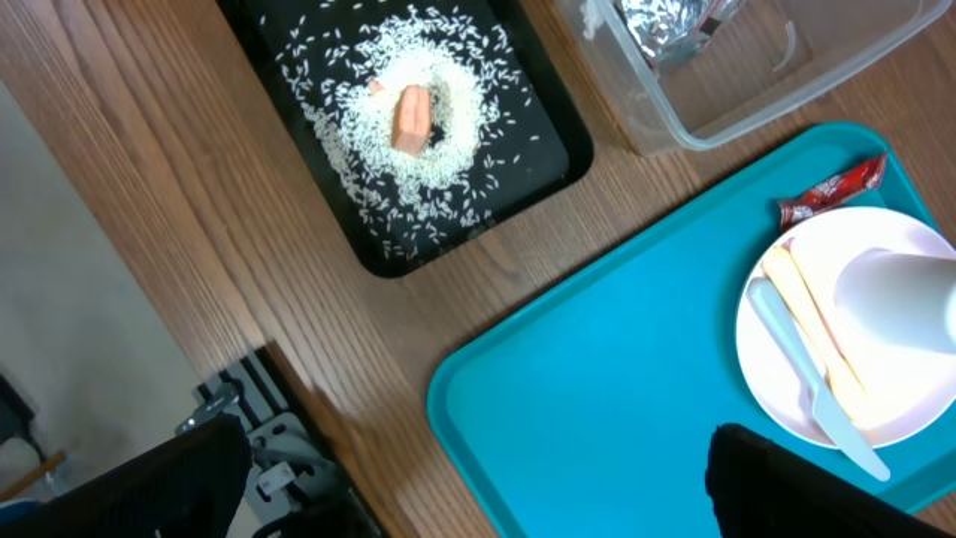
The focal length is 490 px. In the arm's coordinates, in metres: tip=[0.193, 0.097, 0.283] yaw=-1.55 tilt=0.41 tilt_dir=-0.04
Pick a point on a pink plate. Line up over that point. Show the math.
Pink plate: pixel (907, 375)
Spot straight below the gripper: (468, 297)
Error right in the image ≈ 0.345 m
Error up in the image ≈ -0.056 m
Image right, in the arm's axes = (cos(yaw), sin(yaw)) = (cos(-1.55), sin(-1.55)) = (0.021, -1.000)
Image up, in the arm's axes = (-sin(yaw), cos(yaw)) = (1.000, 0.021)
Move = error right × image right + error up × image up = 0.345 × (0.021, -1.000) + (-0.056) × (1.000, 0.021) = (-0.049, -0.346) m
New position = tip + move = (0.193, 0.097) + (-0.049, -0.346) = (0.144, -0.249) m
Distance to move = √((-0.049)² + (-0.346)²) = 0.349 m
Lined up to begin with (within 0.02 m)? 0.349 ≥ 0.02, so no
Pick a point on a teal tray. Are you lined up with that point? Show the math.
Teal tray: pixel (583, 401)
Spot straight below the gripper: (468, 297)
Error right in the image ≈ 0.092 m
Error up in the image ≈ -0.082 m
Image right, in the arm's axes = (cos(yaw), sin(yaw)) = (cos(-1.55), sin(-1.55)) = (0.021, -1.000)
Image up, in the arm's axes = (-sin(yaw), cos(yaw)) = (1.000, 0.021)
Move = error right × image right + error up × image up = 0.092 × (0.021, -1.000) + (-0.082) × (1.000, 0.021) = (-0.080, -0.094) m
New position = tip + move = (0.193, 0.097) + (-0.080, -0.094) = (0.113, 0.003) m
Distance to move = √((-0.080)² + (-0.094)²) = 0.123 m
Lined up (within 0.02 m)? 0.123 ≥ 0.02, so no
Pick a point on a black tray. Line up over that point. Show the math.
Black tray: pixel (559, 156)
Spot straight below the gripper: (468, 297)
Error right in the image ≈ 0.068 m
Error up in the image ≈ 0.112 m
Image right, in the arm's axes = (cos(yaw), sin(yaw)) = (cos(-1.55), sin(-1.55)) = (0.021, -1.000)
Image up, in the arm's axes = (-sin(yaw), cos(yaw)) = (1.000, 0.021)
Move = error right × image right + error up × image up = 0.068 × (0.021, -1.000) + 0.112 × (1.000, 0.021) = (0.113, -0.066) m
New position = tip + move = (0.193, 0.097) + (0.113, -0.066) = (0.306, 0.031) m
Distance to move = √(0.113² + (-0.066)²) = 0.131 m
Lined up to begin with (within 0.02 m)? 0.131 ≥ 0.02, so no
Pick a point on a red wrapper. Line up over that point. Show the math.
Red wrapper: pixel (861, 180)
Spot straight below the gripper: (468, 297)
Error right in the image ≈ 0.297 m
Error up in the image ≈ 0.095 m
Image right, in the arm's axes = (cos(yaw), sin(yaw)) = (cos(-1.55), sin(-1.55)) = (0.021, -1.000)
Image up, in the arm's axes = (-sin(yaw), cos(yaw)) = (1.000, 0.021)
Move = error right × image right + error up × image up = 0.297 × (0.021, -1.000) + 0.095 × (1.000, 0.021) = (0.101, -0.295) m
New position = tip + move = (0.193, 0.097) + (0.101, -0.295) = (0.294, -0.198) m
Distance to move = √(0.101² + (-0.295)²) = 0.312 m
Lined up to begin with (within 0.02 m)? 0.312 ≥ 0.02, so no
